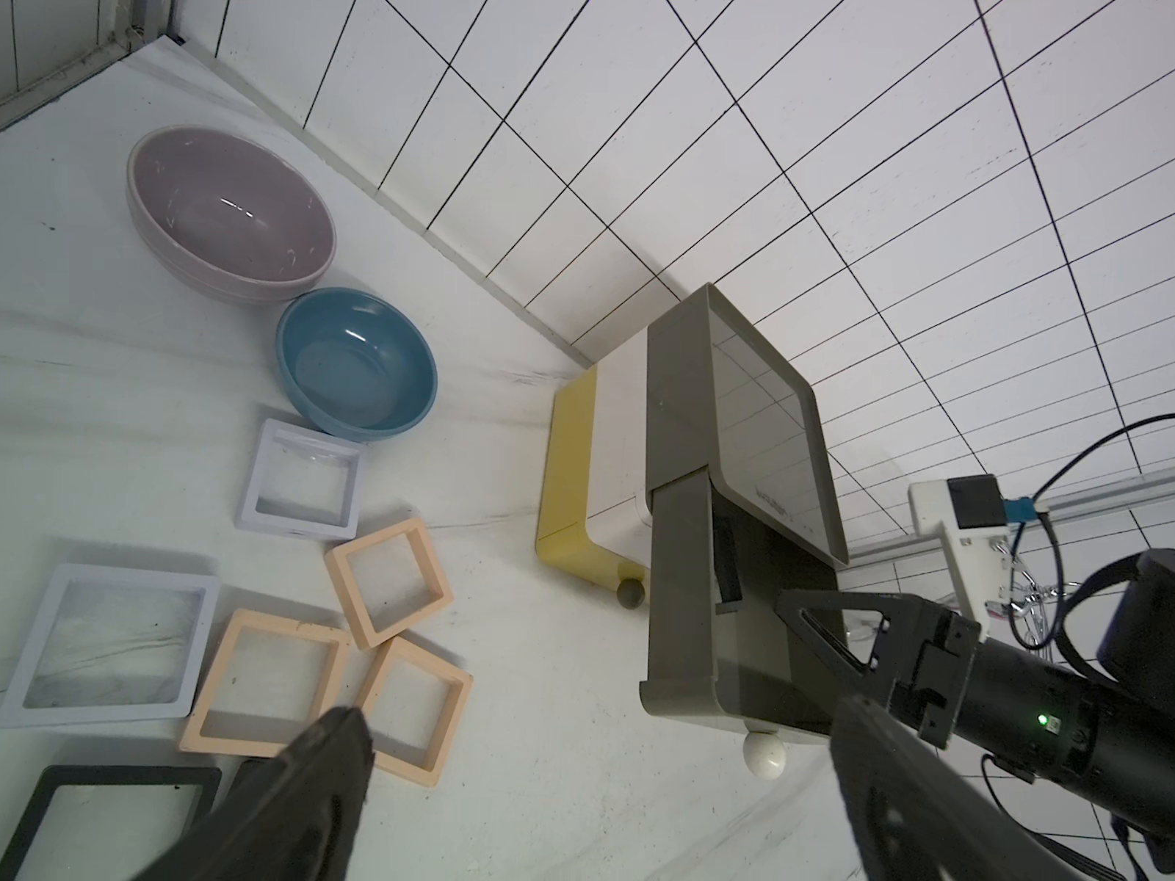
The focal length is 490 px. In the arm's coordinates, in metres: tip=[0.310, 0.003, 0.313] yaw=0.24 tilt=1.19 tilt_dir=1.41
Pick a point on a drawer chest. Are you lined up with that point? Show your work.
Drawer chest: pixel (619, 449)
Where the gripper would land if lowered straight down: (219, 754)
Offset right in the image ≈ 0.210 m
Offset up in the image ≈ 0.219 m
Image right, in the arm's axes = (cos(yaw), sin(yaw)) = (cos(0.24), sin(0.24)) = (0.971, 0.238)
Image up, in the arm's axes = (-sin(yaw), cos(yaw)) = (-0.238, 0.971)
Move = offset right × image right + offset up × image up = 0.210 × (0.971, 0.238) + 0.219 × (-0.238, 0.971) = (0.152, 0.263) m
Target = tip + move = (0.310, 0.003) + (0.152, 0.263) = (0.462, 0.266) m
Length of the move = √(0.152² + 0.263²) = 0.304 m
Lined up (within 0.02 m)? 0.304 ≥ 0.02, so no
